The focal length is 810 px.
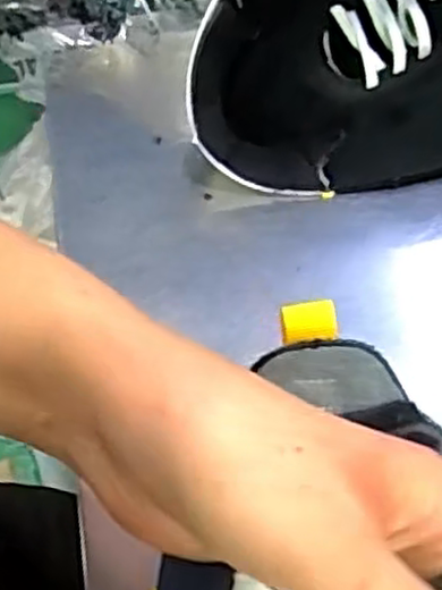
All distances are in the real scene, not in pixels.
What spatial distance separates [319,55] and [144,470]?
0.31 metres

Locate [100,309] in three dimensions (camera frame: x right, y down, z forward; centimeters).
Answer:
(-3.3, 0.4, 21.9)

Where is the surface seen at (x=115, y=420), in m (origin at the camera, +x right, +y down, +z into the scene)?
(-0.027, 0.031, 0.202)

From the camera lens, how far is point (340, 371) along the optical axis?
25.1cm

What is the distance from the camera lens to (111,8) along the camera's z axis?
551 mm

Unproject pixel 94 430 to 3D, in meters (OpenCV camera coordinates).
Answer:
(-0.033, 0.036, 0.211)

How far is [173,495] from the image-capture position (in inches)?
7.76

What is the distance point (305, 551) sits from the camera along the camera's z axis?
178mm

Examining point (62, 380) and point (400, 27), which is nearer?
point (62, 380)

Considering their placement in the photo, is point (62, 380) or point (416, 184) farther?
point (416, 184)

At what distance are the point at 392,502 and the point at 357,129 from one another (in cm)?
28.5

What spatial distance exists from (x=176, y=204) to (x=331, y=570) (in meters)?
0.29

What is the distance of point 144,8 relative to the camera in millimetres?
548

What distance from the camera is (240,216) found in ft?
1.40

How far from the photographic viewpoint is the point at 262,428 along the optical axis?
19.2 cm

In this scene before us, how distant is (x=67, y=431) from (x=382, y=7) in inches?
12.89

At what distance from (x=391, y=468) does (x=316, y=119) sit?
0.927ft

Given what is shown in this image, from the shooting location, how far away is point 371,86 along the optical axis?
1.471 feet

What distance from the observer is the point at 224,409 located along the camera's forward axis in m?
0.20

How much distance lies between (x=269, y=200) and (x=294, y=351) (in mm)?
192
